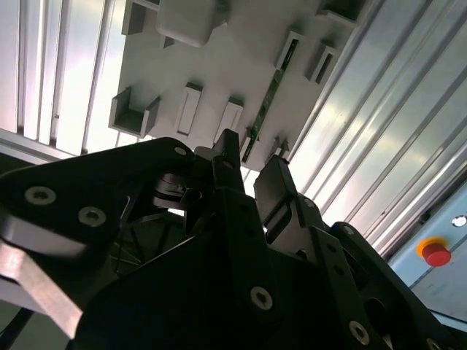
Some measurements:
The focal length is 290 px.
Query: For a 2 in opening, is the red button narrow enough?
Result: yes
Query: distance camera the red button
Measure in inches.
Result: 13.9 in
